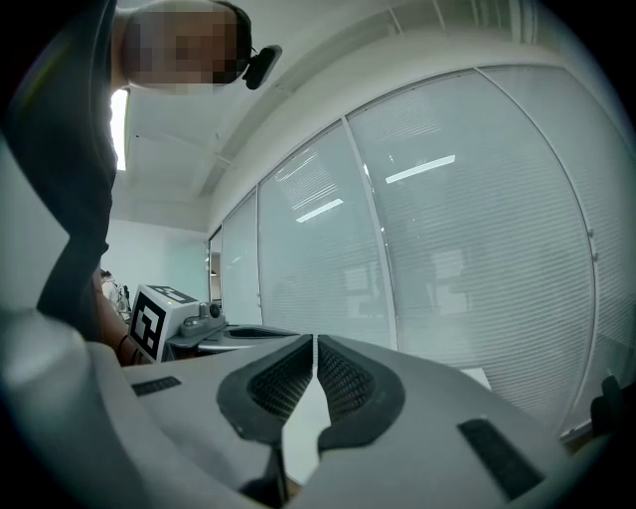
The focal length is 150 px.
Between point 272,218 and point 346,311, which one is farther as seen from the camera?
point 272,218

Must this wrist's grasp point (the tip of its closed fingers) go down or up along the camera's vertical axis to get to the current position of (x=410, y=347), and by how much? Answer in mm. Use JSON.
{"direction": "down", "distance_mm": 359}

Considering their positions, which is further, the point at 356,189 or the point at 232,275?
the point at 232,275

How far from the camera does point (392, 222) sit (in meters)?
0.659

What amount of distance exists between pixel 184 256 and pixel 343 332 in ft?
9.352

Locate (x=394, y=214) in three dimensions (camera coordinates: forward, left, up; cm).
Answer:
(65.6, -36.0, 19.7)

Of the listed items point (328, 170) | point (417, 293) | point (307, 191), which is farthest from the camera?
point (307, 191)

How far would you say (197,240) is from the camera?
2351 mm

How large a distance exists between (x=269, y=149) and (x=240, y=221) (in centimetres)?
85.8

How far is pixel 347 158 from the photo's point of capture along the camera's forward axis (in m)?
0.823

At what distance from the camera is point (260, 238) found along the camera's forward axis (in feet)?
4.217

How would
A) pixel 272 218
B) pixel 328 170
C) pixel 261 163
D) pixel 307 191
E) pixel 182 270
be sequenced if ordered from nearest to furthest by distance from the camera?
pixel 328 170 → pixel 307 191 → pixel 272 218 → pixel 261 163 → pixel 182 270

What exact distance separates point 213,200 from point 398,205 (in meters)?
3.221

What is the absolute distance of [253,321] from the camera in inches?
49.35

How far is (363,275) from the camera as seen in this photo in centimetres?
71.8

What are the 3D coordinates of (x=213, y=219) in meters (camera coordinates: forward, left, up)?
(2.338, 1.878, 0.657)

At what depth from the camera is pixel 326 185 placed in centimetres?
90.3

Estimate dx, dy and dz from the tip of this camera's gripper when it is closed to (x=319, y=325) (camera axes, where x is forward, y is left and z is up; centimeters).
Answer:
(73.1, -1.5, -35.8)

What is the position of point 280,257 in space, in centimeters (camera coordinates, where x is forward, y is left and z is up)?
(109.4, 27.7, -1.6)

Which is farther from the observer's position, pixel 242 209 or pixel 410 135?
pixel 242 209

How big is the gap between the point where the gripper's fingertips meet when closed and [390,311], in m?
0.633

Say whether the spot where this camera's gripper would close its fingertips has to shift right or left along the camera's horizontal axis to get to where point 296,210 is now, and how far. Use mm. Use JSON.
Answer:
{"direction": "left", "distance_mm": 146}

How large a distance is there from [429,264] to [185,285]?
311.7cm

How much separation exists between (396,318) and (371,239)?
389mm

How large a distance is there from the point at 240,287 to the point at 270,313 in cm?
55.6

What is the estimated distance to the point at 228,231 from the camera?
5.971 ft

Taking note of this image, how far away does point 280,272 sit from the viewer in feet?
3.537
